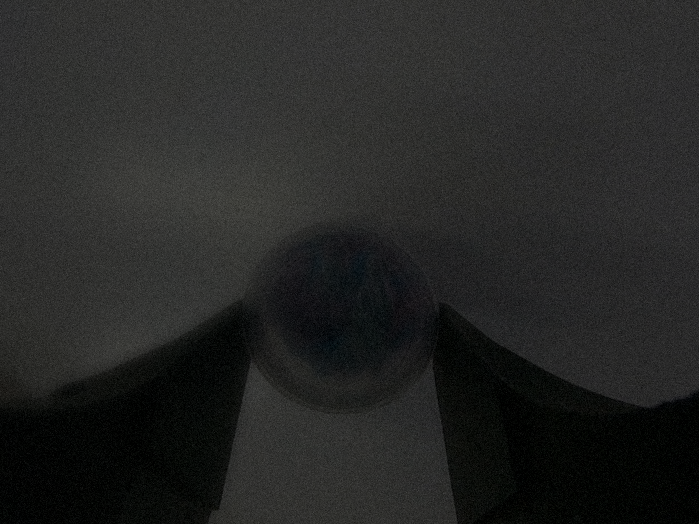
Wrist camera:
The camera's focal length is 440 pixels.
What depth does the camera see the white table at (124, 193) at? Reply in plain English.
The distance from the camera to the white table at (124, 193) is 23.8 centimeters.

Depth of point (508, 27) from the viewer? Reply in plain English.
The estimated depth of point (508, 27) from the camera is 22.6 centimeters.

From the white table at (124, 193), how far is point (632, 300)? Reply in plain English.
Going straight from the white table at (124, 193) to point (632, 300) covers 28.4 centimeters.

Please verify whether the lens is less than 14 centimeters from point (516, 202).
No.

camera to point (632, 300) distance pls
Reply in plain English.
The photo places point (632, 300) at a depth of 23.9 centimeters.

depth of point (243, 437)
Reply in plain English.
From the viewpoint of this photo, point (243, 437) is 25.1 centimeters away.

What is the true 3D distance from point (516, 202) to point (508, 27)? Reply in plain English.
A string stretched from point (516, 202) to point (508, 27) would measure 9.1 centimeters.

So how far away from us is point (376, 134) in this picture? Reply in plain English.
From where the picture was taken, point (376, 134) is about 23.3 centimeters away.

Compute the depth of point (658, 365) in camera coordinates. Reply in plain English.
The distance between the lens and point (658, 365) is 24.3 centimeters.

